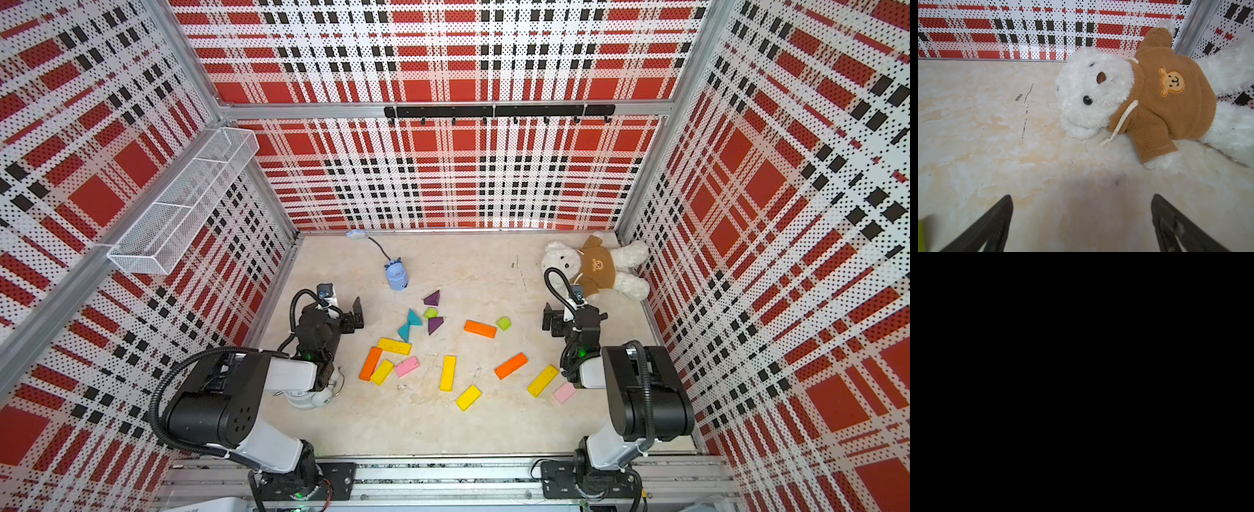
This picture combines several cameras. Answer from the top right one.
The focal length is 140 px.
**Which one is more in the foreground, the spot at (1132, 186) or the spot at (1056, 238)?**
The spot at (1056, 238) is nearer the lens.

**Would you say the spot at (1190, 40) is behind the spot at (1008, 131), depth-wise, from the camera's view? Write 1 for yes and 0 for no.**
1

**From the camera, how far is the spot at (1063, 88) (mm)?**
It's 210 mm away.

**How far away does the spot at (1192, 180) sit from the point where this was shot (mm)?**
Roughly 198 mm.

